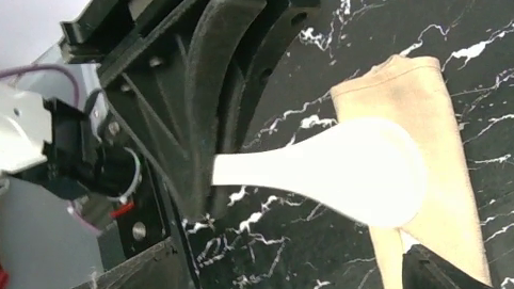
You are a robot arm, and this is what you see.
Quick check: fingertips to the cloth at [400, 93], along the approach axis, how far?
24 centimetres.

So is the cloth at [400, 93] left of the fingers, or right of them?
Right.

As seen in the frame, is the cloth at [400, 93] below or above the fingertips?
Above.

